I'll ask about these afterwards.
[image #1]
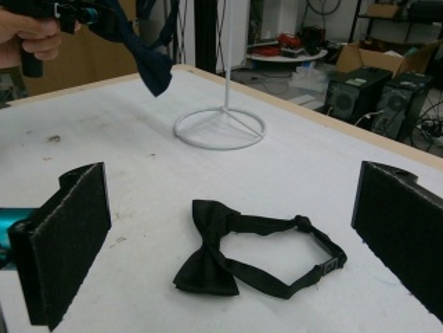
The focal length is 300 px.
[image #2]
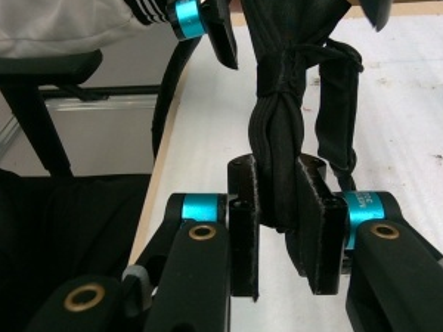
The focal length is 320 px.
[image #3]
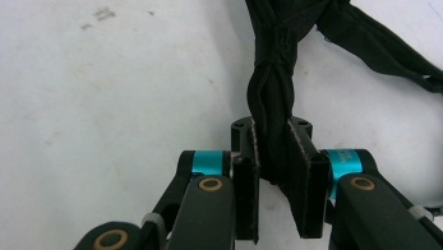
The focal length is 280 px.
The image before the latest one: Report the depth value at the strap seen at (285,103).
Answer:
8.5 centimetres
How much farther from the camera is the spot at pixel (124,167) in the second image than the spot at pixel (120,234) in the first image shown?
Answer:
92.1 centimetres
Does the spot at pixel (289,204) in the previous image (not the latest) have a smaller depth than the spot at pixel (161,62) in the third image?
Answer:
yes
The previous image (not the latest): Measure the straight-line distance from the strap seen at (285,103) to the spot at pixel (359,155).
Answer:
23.9 centimetres
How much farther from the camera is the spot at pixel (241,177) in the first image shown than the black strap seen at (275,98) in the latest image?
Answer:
26.4 centimetres
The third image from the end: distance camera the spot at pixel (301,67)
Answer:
274.7 centimetres
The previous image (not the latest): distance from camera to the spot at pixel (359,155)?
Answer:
29.5 centimetres
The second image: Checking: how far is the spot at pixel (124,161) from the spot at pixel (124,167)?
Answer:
3.0 centimetres
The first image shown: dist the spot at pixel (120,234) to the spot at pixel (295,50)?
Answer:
296.9 centimetres
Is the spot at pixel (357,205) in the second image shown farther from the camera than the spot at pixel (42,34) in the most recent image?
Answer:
no
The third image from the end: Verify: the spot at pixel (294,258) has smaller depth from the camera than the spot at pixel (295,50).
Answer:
yes
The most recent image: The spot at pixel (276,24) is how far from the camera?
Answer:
9.2 centimetres
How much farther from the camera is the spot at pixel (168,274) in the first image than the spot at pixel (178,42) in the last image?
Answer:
11.3 centimetres
